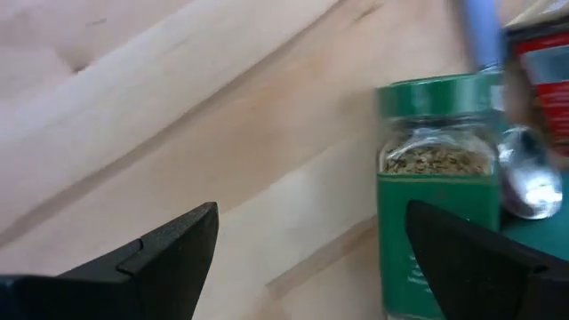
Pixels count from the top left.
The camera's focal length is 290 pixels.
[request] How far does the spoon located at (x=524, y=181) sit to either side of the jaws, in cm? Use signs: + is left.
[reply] -9.3
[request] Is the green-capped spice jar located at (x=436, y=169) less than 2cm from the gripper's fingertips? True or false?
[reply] false
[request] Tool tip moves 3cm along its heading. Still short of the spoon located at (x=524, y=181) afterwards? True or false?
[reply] false
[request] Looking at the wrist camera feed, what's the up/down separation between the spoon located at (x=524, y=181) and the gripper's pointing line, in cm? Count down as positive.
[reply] -0.6
